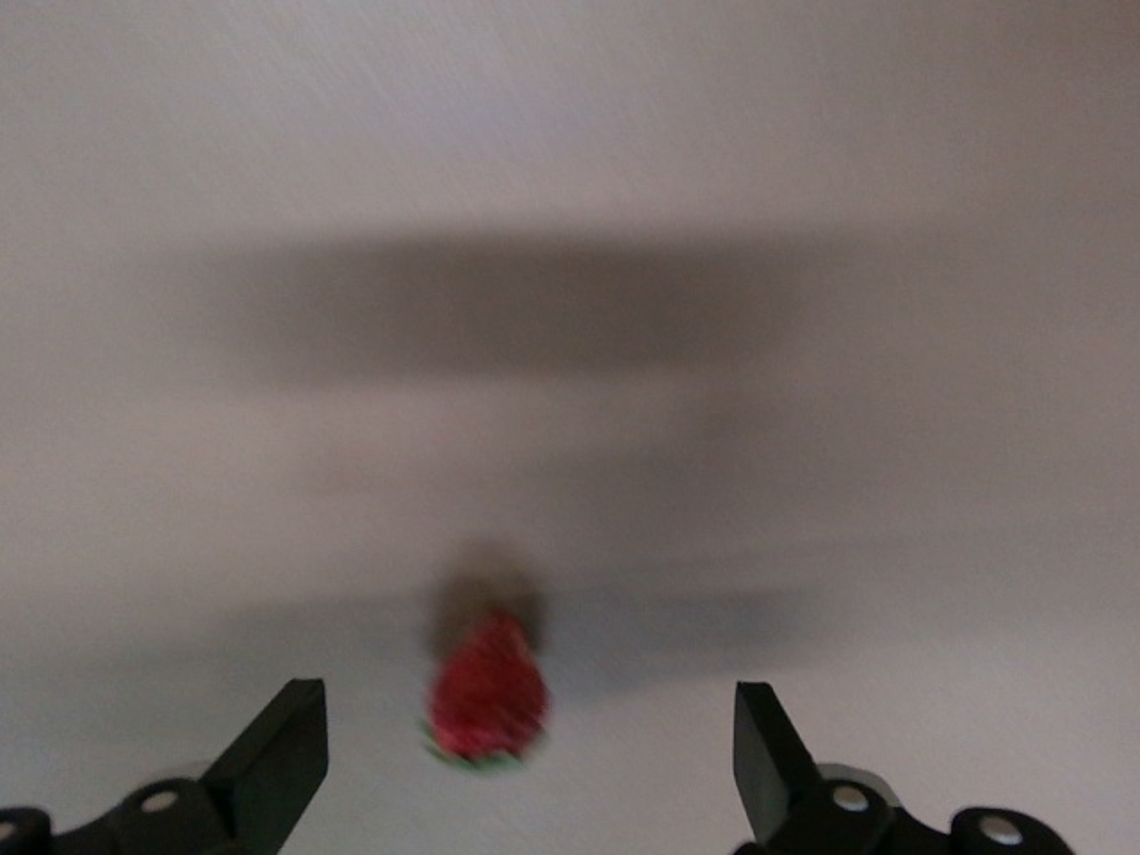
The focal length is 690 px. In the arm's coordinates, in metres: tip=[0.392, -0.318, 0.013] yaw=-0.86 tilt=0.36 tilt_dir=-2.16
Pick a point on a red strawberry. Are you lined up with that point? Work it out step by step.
Red strawberry: pixel (488, 699)
Going straight down, the gripper lands at: (530, 676)
Error right in the picture ≈ -0.011 m
Error up in the picture ≈ -0.001 m
Picture right, in the arm's axes = (cos(yaw), sin(yaw)) = (cos(-0.86), sin(-0.86)) = (0.652, -0.758)
Picture up, in the arm's axes = (-sin(yaw), cos(yaw)) = (0.758, 0.652)
Move = error right · picture right + error up · picture up = -0.011 · (0.652, -0.758) + (-0.001) · (0.758, 0.652) = (-0.008, 0.008) m
Goal = tip + move = (0.392, -0.318) + (-0.008, 0.008) = (0.384, -0.310) m
Distance to move = √((-0.008)² + 0.008²) = 0.011 m
Lined up (within 0.02 m)? 0.011 < 0.02, so yes
